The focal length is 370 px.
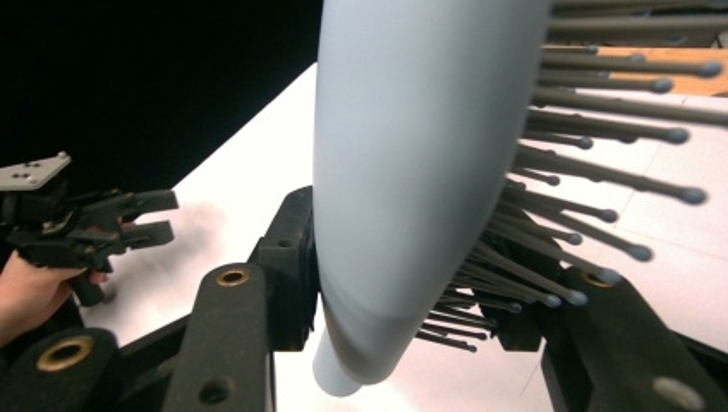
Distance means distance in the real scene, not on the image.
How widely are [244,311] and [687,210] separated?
0.30 metres

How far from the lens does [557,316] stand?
6.9cm

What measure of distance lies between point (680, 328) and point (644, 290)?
0.085 feet

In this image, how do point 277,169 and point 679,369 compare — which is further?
point 277,169

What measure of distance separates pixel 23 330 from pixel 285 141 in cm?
34.7

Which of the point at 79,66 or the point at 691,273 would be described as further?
the point at 79,66

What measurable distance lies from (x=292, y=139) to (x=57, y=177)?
0.26 meters

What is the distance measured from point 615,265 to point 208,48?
3.228 feet

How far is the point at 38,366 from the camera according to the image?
0.05m

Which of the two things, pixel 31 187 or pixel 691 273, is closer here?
pixel 691 273

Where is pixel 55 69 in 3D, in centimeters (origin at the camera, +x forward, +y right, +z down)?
(72.9, -60.5, -26.8)

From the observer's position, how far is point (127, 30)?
2.614 ft

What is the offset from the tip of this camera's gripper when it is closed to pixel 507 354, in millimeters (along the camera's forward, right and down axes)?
(121, 82, 87)

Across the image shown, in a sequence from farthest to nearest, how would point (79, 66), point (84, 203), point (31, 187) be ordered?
point (79, 66), point (84, 203), point (31, 187)

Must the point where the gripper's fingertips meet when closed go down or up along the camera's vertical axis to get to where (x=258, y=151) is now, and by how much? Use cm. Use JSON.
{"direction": "up", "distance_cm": 8.2}

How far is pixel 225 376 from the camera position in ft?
0.17

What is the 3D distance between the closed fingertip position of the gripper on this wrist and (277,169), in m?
0.39

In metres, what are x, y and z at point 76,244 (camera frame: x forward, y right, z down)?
(0.333, -0.258, 0.035)

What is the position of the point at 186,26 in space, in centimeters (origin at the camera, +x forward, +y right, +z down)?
(88.0, -42.1, -42.6)

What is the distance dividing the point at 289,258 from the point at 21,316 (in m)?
0.43

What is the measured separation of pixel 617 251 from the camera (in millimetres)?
249

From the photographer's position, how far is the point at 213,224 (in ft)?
1.47

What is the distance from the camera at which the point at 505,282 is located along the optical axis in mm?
74

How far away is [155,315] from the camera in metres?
0.38

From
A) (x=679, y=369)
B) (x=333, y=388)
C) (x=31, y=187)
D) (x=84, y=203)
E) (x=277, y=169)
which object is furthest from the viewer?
(x=277, y=169)

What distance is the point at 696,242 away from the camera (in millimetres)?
234

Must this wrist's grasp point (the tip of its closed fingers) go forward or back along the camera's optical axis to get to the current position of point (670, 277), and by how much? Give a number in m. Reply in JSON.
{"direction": "forward", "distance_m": 0.114}
